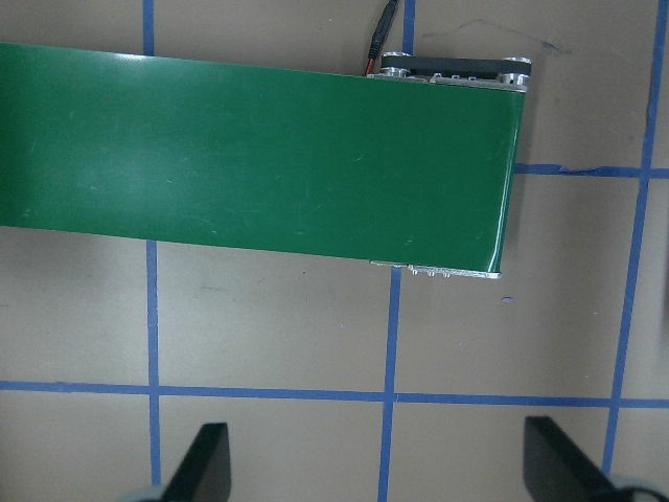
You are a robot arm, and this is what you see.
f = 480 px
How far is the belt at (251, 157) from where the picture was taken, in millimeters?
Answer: Roughly 402mm.
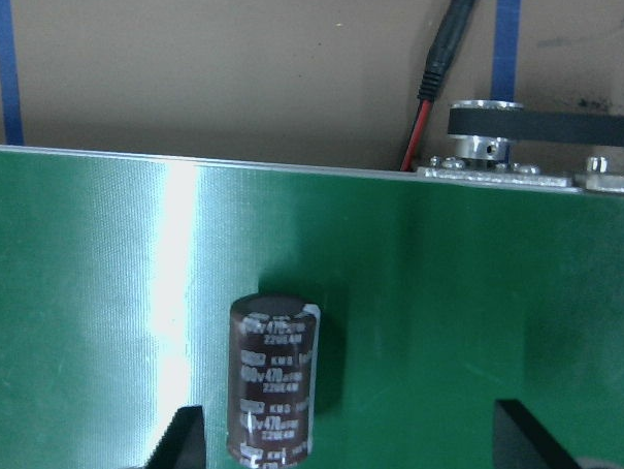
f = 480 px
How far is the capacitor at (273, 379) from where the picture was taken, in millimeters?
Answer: Roughly 153mm.
